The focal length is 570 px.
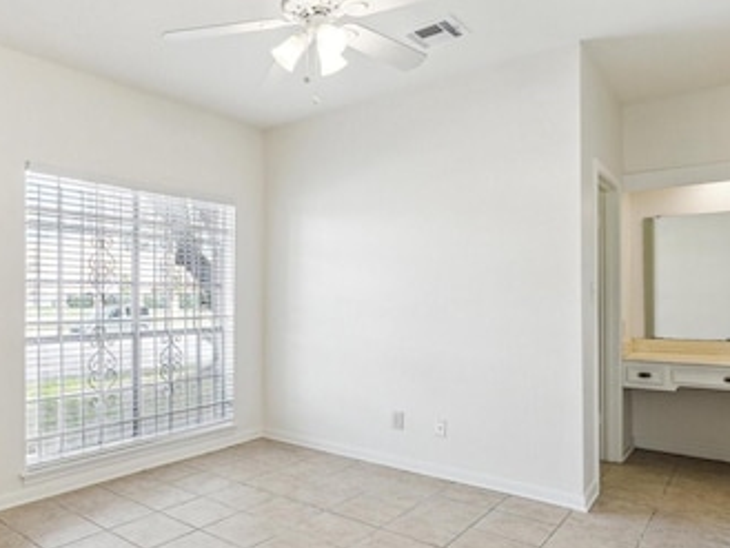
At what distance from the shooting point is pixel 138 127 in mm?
3794

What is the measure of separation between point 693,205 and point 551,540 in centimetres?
301

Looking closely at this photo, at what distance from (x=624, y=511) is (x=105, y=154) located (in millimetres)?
3819

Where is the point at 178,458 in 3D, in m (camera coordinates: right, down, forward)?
(-1.41, 1.38, 4.02)

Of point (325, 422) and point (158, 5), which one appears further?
point (325, 422)

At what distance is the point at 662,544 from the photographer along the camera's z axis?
3.18 metres

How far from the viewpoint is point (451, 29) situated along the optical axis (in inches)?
129

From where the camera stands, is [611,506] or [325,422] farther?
[325,422]

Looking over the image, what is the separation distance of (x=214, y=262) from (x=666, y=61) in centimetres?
324

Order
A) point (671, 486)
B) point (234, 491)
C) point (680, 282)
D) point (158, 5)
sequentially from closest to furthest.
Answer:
point (158, 5)
point (234, 491)
point (671, 486)
point (680, 282)

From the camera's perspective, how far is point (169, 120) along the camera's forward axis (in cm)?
404

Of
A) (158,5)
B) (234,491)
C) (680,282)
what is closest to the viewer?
(158,5)

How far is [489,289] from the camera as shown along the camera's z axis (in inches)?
155

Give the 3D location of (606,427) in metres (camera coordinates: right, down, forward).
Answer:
(1.68, 1.14, 4.68)

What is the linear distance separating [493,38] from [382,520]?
9.06ft

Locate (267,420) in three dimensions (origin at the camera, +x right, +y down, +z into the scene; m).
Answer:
(-0.89, 1.28, 4.86)

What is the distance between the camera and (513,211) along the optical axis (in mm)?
3871

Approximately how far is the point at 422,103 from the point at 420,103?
18 millimetres

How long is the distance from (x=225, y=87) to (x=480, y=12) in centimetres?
170

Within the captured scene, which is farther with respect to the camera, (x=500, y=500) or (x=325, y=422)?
(x=325, y=422)

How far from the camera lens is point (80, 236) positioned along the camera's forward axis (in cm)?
338

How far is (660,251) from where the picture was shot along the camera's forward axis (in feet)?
16.6

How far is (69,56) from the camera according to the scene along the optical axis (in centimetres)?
319
